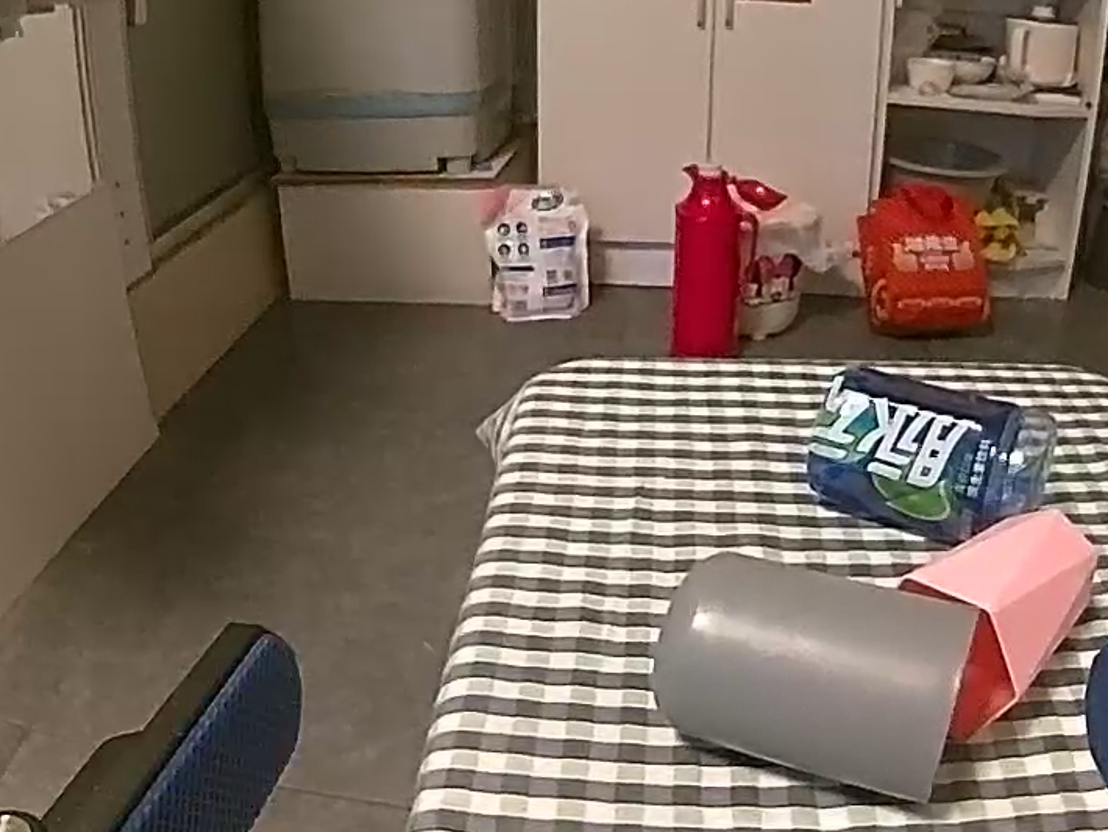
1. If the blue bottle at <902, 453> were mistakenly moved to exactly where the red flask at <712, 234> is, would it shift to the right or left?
left
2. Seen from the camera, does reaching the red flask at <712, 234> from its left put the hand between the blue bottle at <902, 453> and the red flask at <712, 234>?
no
